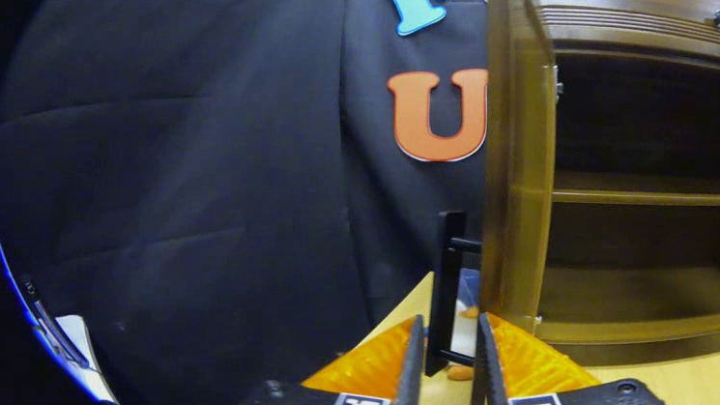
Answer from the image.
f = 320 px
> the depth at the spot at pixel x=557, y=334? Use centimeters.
38.6 centimeters
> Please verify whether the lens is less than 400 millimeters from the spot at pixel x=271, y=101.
no
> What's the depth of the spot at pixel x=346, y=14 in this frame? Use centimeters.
83.0 centimeters
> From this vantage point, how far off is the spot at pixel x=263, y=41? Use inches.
26.1 inches
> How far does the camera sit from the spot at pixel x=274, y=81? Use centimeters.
71.9 centimeters
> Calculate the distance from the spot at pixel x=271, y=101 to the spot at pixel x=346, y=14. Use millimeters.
435 millimeters
